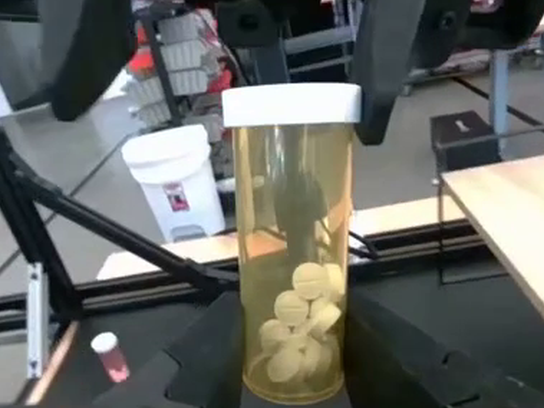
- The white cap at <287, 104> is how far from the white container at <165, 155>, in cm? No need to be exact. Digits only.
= 233
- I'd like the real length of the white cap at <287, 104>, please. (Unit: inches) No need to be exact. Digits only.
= 1
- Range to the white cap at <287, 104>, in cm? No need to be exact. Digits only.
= 8
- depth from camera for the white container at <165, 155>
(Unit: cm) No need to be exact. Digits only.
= 235
